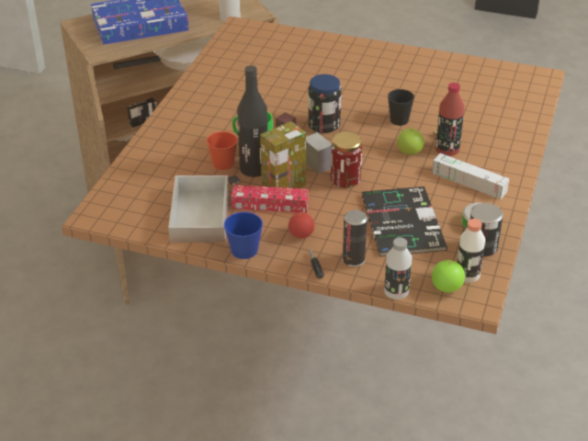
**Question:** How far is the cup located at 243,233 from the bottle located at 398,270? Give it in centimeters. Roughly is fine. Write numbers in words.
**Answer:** Forty-one centimetres

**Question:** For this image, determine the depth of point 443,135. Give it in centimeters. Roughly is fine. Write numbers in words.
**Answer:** Two hundred seventy-five centimetres

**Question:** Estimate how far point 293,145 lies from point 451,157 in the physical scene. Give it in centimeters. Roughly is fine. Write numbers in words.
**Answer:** Forty-three centimetres

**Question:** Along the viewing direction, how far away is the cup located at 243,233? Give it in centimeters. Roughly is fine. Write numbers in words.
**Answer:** Two hundred fifty centimetres

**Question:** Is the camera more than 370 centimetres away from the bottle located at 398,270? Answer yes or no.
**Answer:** No

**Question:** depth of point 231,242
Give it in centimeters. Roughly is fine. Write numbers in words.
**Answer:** Two hundred forty-four centimetres

